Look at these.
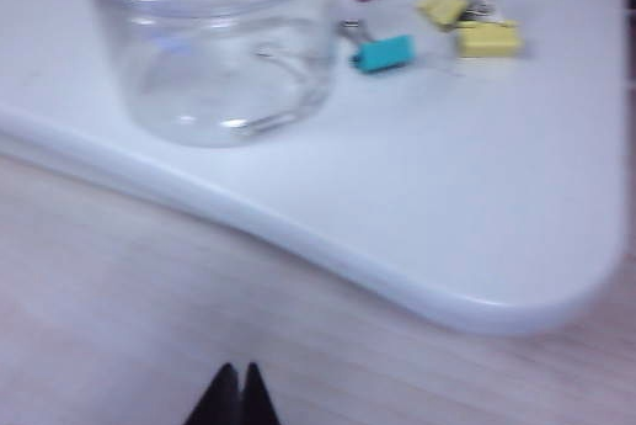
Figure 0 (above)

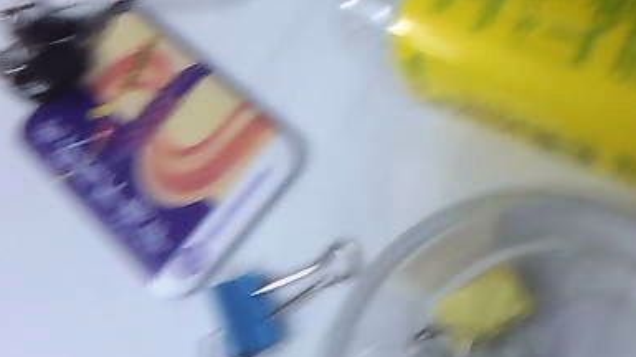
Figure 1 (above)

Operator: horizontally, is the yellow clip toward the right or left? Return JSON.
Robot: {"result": "right"}
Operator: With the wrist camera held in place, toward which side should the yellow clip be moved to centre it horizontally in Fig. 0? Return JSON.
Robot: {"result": "left"}
